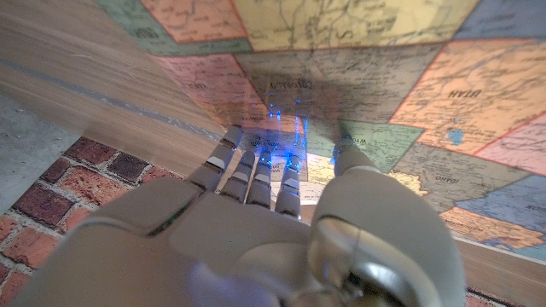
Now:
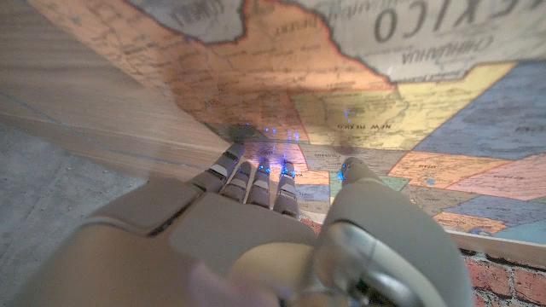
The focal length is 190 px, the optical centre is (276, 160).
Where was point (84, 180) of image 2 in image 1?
out of view
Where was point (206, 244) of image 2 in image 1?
moved
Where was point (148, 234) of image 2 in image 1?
on the gripper
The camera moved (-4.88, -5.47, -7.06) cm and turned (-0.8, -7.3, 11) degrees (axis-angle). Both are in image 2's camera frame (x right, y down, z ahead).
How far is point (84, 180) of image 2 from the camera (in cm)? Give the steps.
Same point in image 1: out of view, so can't triangulate
Depth ≈ 49.8 cm
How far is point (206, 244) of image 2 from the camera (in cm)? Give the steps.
Same point in image 1: it moved, so can't triangulate
Depth ≈ 6.3 cm
